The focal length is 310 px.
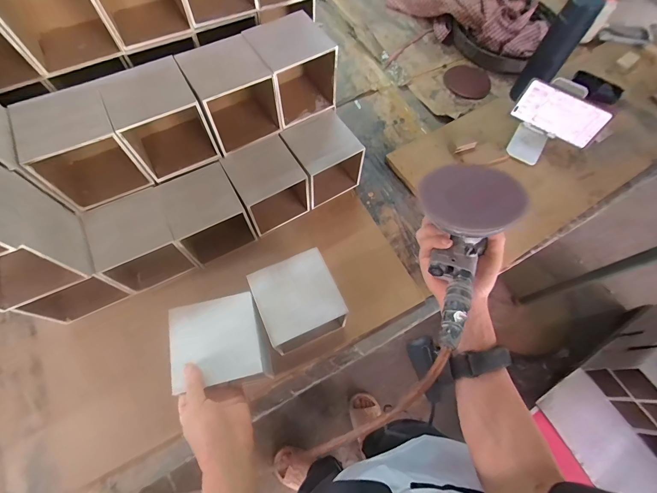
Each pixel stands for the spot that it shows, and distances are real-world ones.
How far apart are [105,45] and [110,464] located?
0.633 meters

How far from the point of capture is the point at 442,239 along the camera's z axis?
371 mm

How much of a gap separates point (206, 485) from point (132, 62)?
0.608 meters

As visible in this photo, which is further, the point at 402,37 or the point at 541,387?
the point at 541,387

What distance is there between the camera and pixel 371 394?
3.935 feet

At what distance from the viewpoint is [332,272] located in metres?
0.607

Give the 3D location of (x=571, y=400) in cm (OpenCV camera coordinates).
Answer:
(89.5, 56.7, 115.7)

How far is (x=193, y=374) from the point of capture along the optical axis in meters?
0.378

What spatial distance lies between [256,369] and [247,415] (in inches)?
2.10

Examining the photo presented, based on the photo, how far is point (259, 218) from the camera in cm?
62.5

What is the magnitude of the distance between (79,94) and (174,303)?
351 mm

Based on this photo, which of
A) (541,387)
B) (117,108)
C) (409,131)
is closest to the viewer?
(117,108)

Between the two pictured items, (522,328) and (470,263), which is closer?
(470,263)

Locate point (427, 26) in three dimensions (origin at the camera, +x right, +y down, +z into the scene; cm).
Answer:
(27.5, -60.8, 86.9)

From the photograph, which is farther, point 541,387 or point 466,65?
point 541,387

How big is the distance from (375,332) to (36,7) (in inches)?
28.40

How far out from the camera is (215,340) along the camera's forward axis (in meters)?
0.413

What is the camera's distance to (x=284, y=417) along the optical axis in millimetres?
1210

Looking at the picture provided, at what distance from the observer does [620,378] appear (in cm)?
106.6

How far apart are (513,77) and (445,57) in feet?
0.570

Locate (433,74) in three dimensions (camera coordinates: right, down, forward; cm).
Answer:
(27.3, -45.0, 82.2)

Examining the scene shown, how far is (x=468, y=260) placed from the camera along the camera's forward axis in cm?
35.7

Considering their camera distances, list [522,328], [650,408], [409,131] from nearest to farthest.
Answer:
[409,131]
[650,408]
[522,328]
